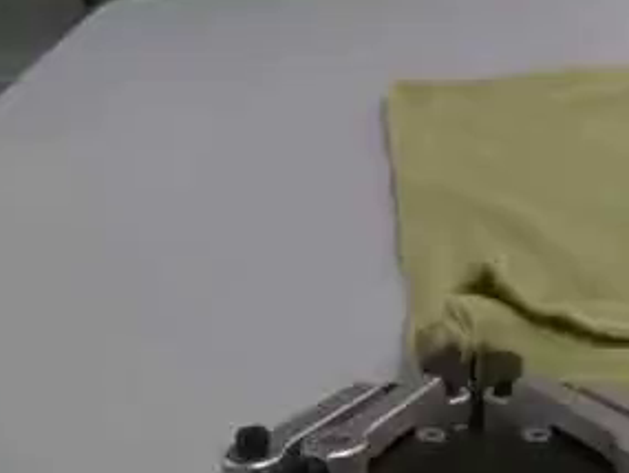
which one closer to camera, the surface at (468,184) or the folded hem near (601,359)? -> the folded hem near (601,359)
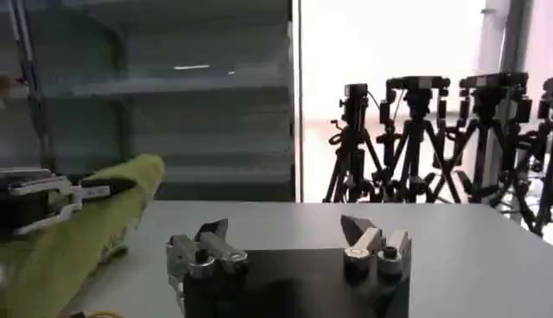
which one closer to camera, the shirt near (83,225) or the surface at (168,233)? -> the shirt near (83,225)
